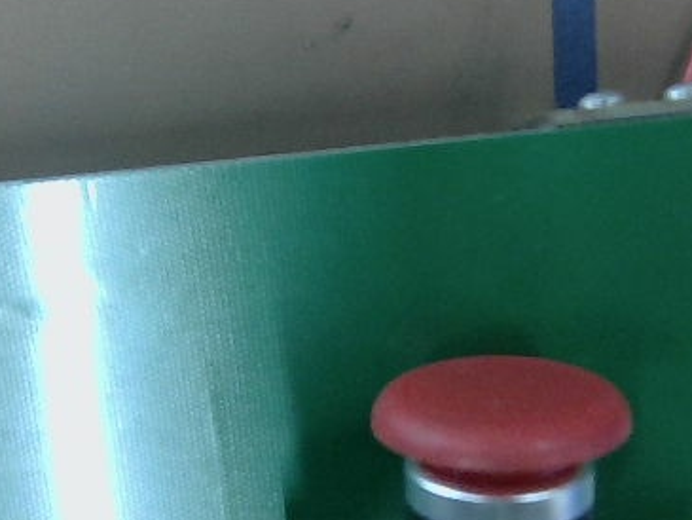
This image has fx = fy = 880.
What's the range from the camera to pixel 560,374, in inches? About 5.6 inches.
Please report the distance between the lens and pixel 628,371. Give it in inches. About 6.0 inches.
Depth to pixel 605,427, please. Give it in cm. About 13.0 centimetres.
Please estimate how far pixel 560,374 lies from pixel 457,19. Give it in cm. About 10.8 centimetres.
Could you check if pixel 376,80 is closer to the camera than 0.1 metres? Nope.
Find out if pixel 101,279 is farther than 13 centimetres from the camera Yep.
